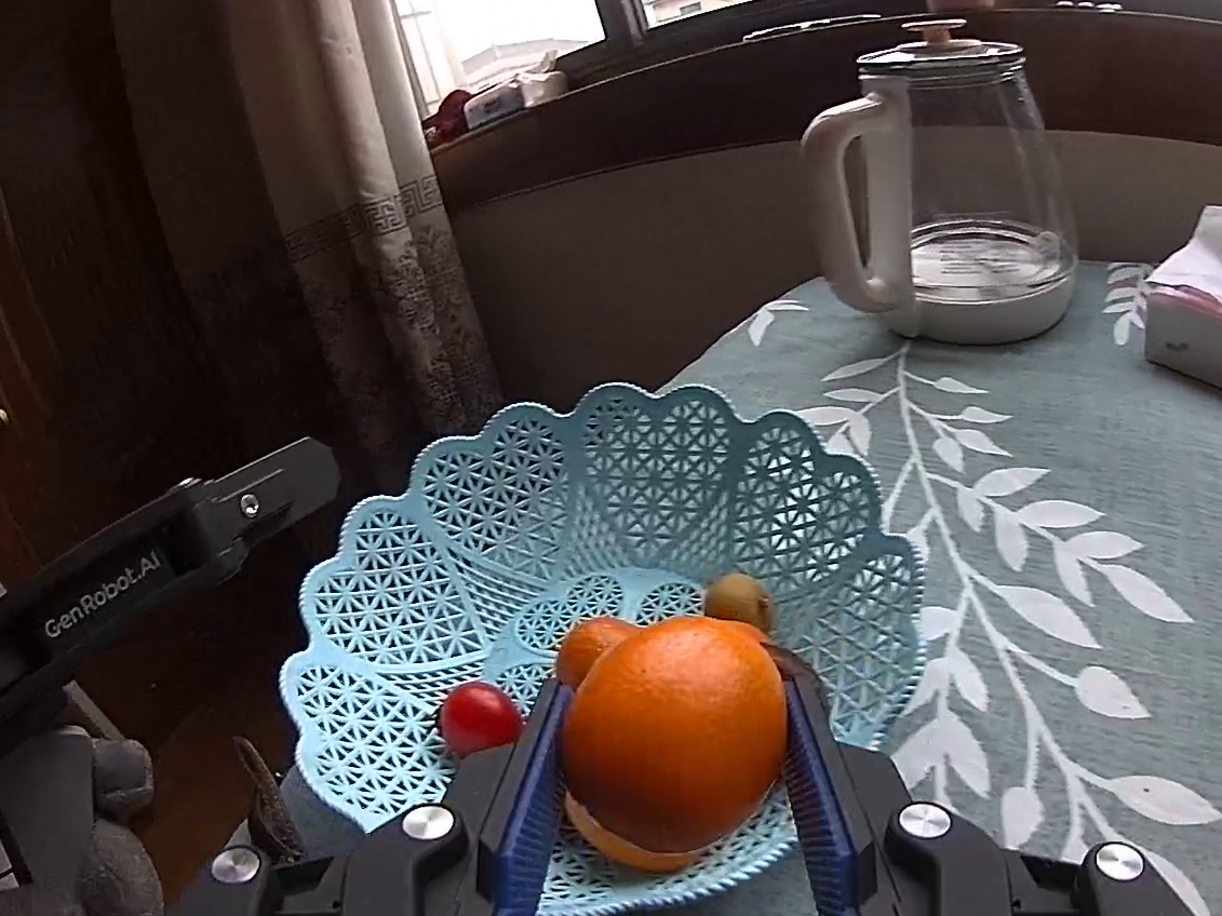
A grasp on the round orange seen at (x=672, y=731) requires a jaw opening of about 34 mm.
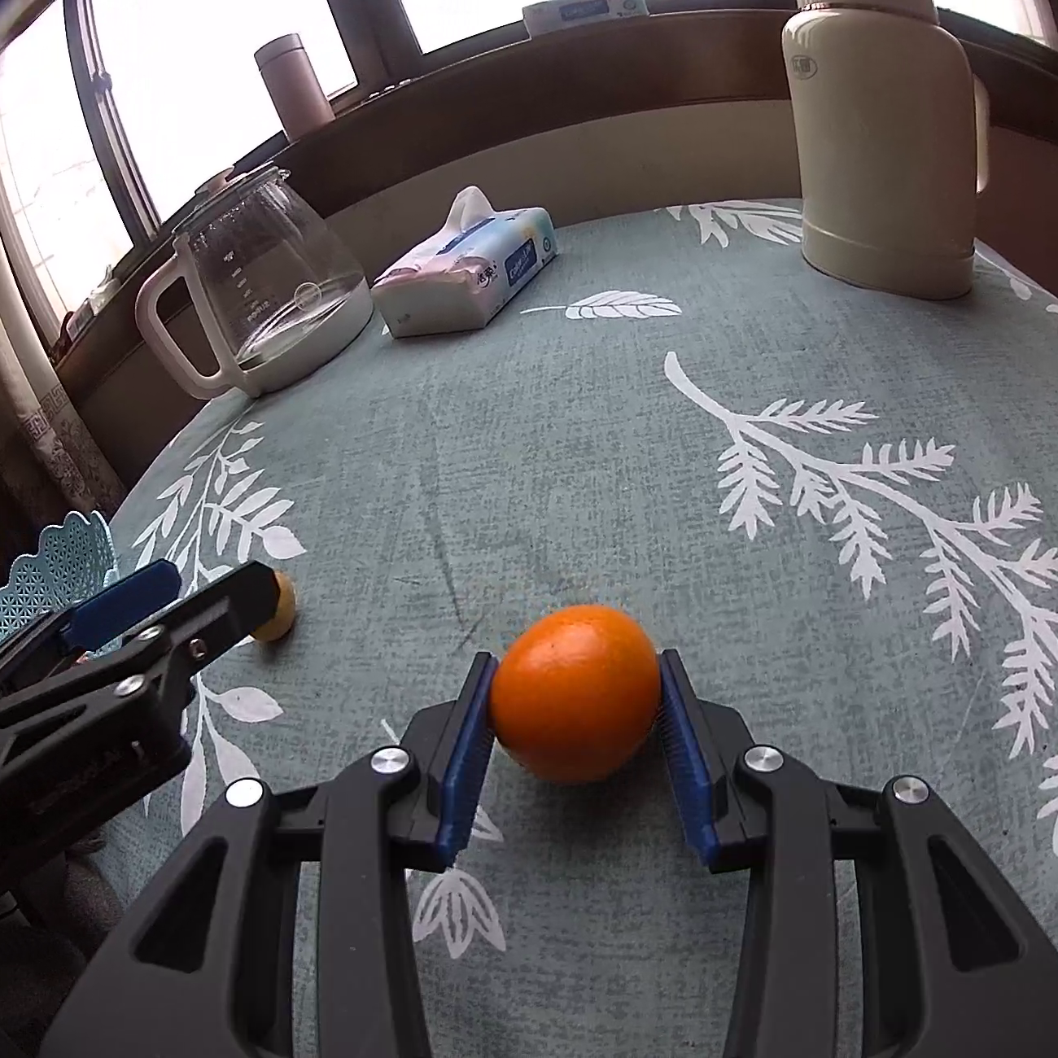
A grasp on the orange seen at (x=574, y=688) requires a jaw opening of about 39 mm.
